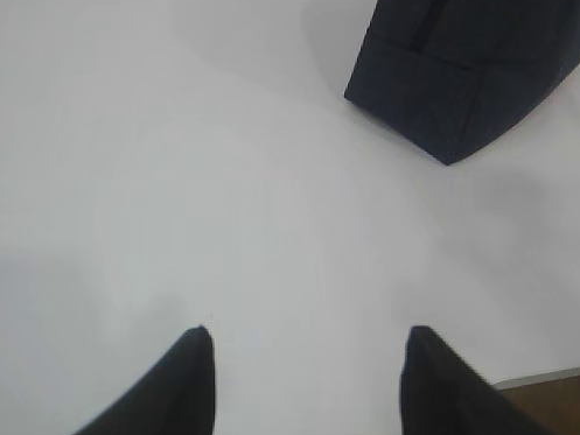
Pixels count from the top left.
Question: Compute the depth of the point at 247,187 in camera coordinates. (Unit: millimeters)
Answer: Somewhere near 494 mm.

Question: If I drew a straight line from the point at 529,21 to the point at 247,187, how long would it be, in millimeters?
Answer: It comes to 251 mm.

Question: How far are the point at 245,227 and the point at 148,126 from each other, in millimeters?
Answer: Best guess: 151 mm.

Question: depth of the point at 245,227
(Unit: millimeters)
Answer: Approximately 467 mm.

Question: please estimate depth for the point at 250,177
(Unit: millimeters)
Answer: Estimated at 500 mm.

Question: How far is the point at 529,21 from where the picture was taken, in millimeters?
Answer: Its depth is about 416 mm.

Question: need distance the point at 459,187 to the point at 362,110
(Unit: millimeters)
Answer: Roughly 124 mm in a straight line.

Question: At what distance from the camera does the point at 459,187 appear, in millimeters?
Answer: Depth: 497 mm.

